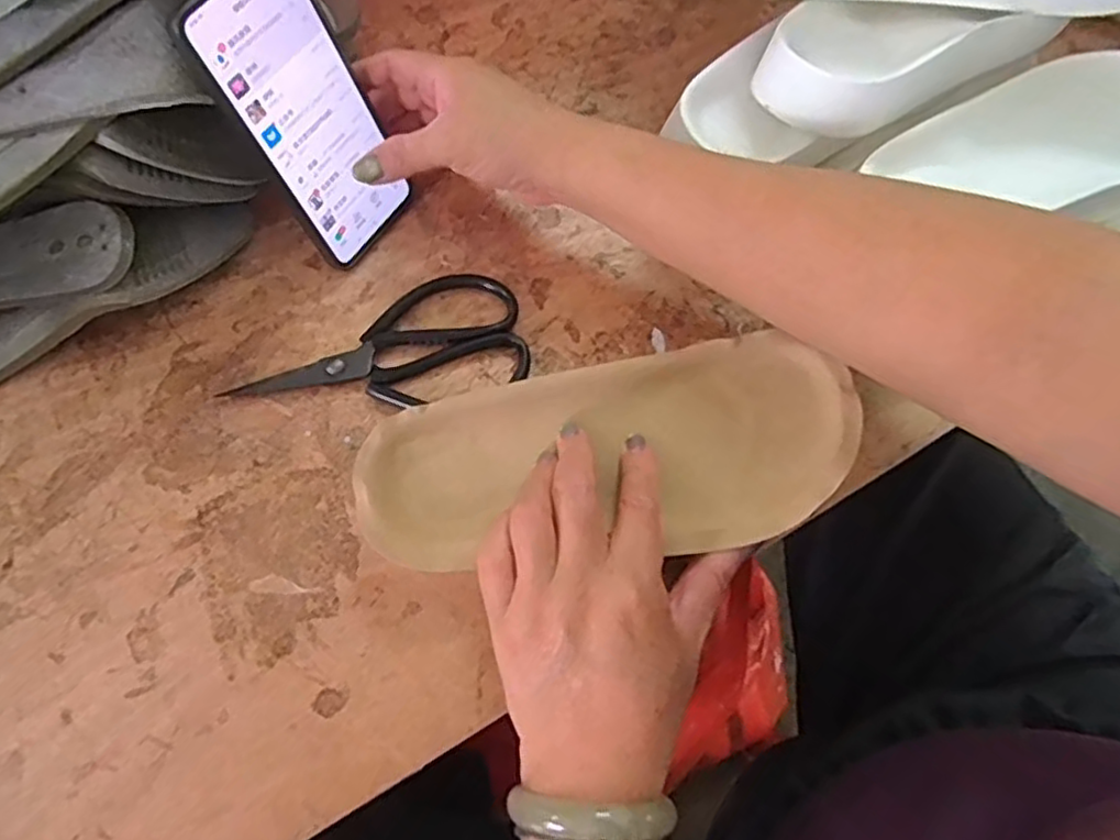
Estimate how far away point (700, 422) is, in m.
0.343
